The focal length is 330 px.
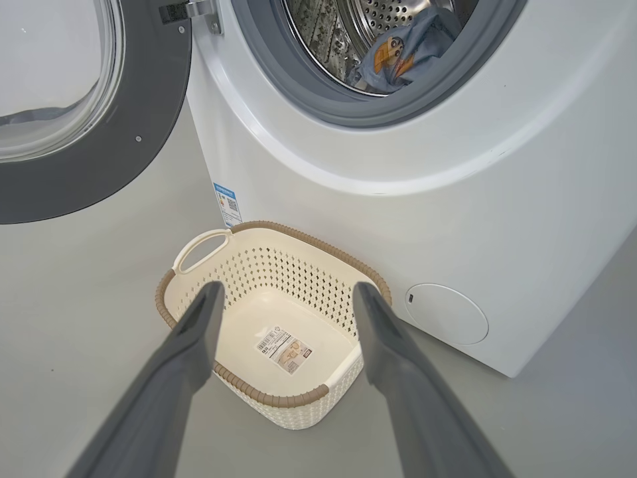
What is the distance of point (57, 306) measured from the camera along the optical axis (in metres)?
0.556

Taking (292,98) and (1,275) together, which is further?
(1,275)

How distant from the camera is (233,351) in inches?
18.77

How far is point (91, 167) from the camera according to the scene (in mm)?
380

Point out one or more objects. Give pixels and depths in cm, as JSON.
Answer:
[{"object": "steel drum", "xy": [357, 26], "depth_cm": 58.6}]

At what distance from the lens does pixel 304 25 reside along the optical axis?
0.519 metres

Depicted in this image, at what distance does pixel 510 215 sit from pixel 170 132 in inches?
16.29

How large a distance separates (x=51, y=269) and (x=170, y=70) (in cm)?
53.5

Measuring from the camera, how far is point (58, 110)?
0.327 m

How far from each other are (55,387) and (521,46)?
687mm

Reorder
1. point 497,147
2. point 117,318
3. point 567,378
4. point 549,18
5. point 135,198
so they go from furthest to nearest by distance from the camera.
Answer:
1. point 135,198
2. point 117,318
3. point 567,378
4. point 497,147
5. point 549,18

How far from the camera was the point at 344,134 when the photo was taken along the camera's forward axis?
1.281 feet

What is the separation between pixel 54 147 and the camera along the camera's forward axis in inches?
13.46

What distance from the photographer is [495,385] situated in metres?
0.441

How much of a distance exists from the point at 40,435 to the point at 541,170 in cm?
65.0

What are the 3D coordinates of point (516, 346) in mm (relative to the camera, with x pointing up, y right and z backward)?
(-123, 225, -396)

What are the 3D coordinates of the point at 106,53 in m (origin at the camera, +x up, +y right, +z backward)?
(0.210, -0.237, -0.333)

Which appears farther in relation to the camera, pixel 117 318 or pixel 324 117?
pixel 117 318
